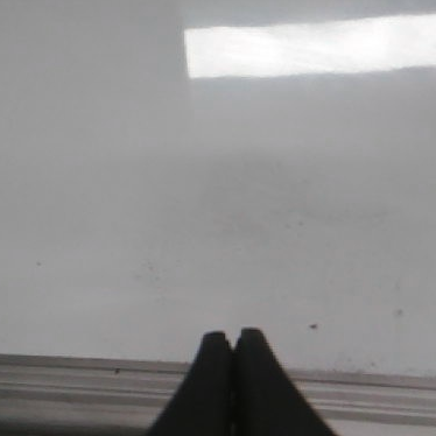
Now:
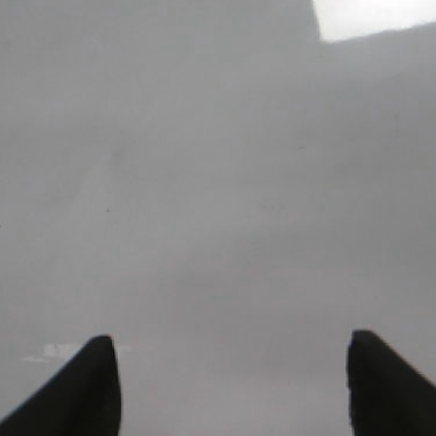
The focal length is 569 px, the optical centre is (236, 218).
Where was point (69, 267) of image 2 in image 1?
out of view
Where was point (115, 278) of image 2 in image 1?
out of view
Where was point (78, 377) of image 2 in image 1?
on the gripper
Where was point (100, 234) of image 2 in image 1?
out of view
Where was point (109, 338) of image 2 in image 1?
on the gripper
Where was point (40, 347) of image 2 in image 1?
out of view
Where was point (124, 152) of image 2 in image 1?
out of view
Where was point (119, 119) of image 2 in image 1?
out of view
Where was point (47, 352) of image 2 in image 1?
out of view
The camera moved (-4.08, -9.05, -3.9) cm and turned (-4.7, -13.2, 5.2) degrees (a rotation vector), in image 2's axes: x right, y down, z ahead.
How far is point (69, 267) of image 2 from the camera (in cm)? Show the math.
Same point in image 1: out of view, so can't triangulate
Depth ≈ 26.0 cm
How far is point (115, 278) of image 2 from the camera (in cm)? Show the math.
Same point in image 1: out of view, so can't triangulate
Depth ≈ 25.2 cm
